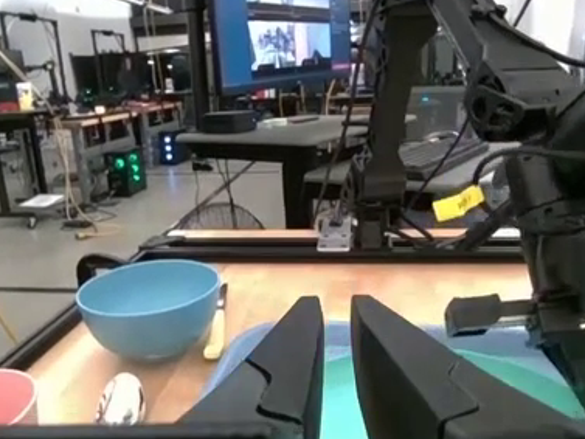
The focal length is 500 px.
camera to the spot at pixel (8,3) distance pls 520.8 cm.
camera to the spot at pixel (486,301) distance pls 34.5 cm.
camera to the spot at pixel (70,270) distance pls 329.4 cm.
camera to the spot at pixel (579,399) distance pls 33.8 cm.
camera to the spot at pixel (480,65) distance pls 41.5 cm.
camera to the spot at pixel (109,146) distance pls 491.6 cm.
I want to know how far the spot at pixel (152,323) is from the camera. 48.0 cm.
